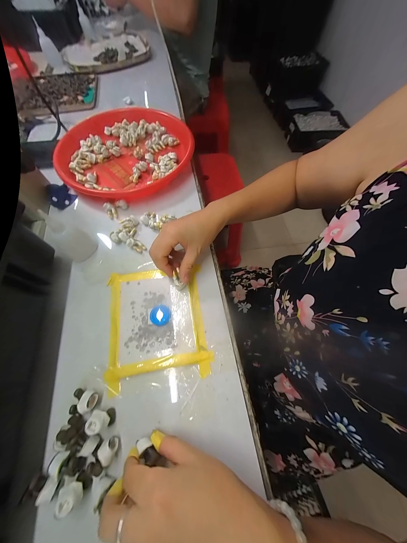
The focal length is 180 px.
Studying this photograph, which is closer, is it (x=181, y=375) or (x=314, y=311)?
(x=314, y=311)

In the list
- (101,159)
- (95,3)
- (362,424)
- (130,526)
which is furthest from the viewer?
(95,3)

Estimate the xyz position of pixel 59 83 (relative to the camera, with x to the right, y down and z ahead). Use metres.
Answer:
(-0.458, -0.598, 0.572)

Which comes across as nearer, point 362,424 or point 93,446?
point 362,424

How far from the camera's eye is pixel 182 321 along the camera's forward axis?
0.267 meters

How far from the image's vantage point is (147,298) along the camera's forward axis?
281 mm

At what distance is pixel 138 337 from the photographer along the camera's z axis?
0.257m

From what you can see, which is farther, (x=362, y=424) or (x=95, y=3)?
(x=95, y=3)

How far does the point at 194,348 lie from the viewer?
251 millimetres

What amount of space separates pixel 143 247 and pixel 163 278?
0.073 metres

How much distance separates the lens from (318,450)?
32.4cm

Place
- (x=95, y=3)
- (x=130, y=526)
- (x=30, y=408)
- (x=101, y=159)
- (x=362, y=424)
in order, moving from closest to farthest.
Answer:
(x=130, y=526) < (x=362, y=424) < (x=30, y=408) < (x=101, y=159) < (x=95, y=3)

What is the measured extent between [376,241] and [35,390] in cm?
45.8

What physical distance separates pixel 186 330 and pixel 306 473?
35.8cm

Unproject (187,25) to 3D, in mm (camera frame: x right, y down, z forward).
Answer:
(-57, -871, 635)

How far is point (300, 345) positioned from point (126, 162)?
0.499m

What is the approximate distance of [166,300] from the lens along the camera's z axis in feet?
0.916

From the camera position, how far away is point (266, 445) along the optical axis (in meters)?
0.331

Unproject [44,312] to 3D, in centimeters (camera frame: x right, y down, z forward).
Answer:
(-27.1, 7.0, 30.6)

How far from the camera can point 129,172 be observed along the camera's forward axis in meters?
0.404

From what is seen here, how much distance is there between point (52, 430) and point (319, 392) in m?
0.314

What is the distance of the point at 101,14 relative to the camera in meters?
0.894

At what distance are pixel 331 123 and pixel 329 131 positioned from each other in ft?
0.226
